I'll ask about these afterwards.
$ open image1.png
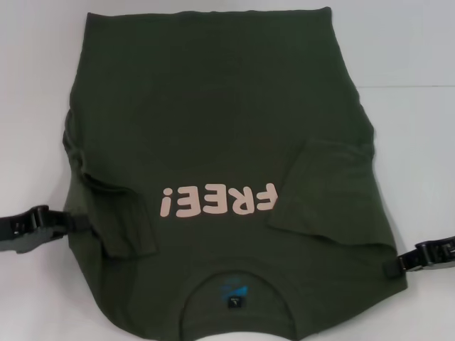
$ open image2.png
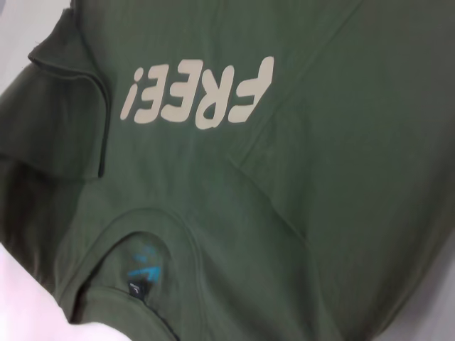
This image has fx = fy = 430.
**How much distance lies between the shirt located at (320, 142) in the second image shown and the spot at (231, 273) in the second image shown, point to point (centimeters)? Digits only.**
10.0

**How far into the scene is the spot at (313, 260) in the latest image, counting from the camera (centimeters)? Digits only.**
24.2

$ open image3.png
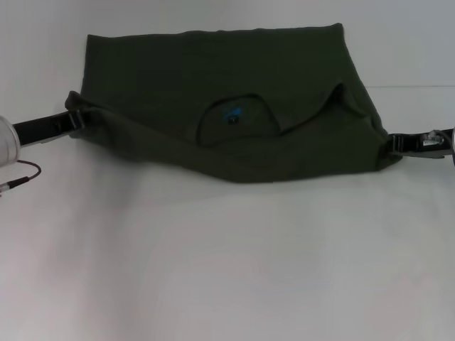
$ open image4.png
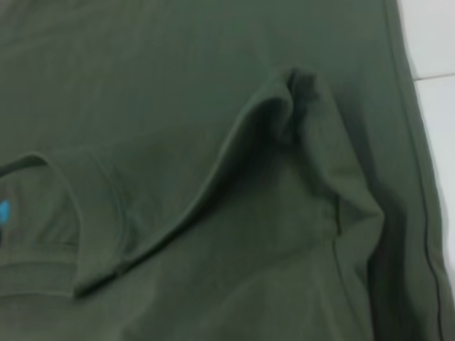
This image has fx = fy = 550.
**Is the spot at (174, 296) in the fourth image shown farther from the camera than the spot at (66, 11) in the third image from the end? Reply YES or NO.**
NO

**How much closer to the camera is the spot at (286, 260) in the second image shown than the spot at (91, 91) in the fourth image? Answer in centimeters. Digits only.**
13.6

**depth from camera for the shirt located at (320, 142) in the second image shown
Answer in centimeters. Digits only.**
25.7

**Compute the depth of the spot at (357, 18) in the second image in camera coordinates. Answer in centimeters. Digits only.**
26.2

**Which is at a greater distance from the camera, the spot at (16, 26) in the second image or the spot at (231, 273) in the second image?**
spot at (16, 26) in the second image

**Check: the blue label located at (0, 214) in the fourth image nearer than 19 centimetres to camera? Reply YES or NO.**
NO

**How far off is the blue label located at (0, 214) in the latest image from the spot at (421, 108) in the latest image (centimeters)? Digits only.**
25.4

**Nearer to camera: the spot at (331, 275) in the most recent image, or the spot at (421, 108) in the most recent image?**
spot at (331, 275) in the most recent image

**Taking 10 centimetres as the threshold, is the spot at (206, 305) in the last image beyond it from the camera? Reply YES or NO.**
YES

